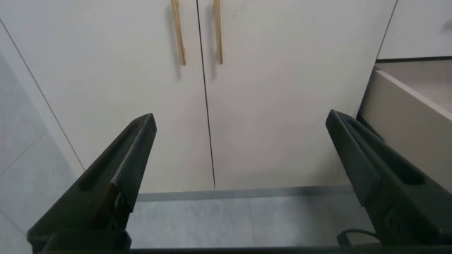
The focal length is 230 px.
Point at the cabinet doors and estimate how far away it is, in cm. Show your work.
Position in the image: (282, 85)
Edge pixels: (207, 94), (362, 94)
Size in pixels = 362 - 207 = 155 px
Real size ≈ 35.1 cm
Depth = focal length × real size / size in pixels = 230 × 35.1 / 155 = 52.1 cm
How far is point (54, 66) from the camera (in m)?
0.459
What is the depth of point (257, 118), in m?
0.551
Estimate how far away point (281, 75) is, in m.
0.488
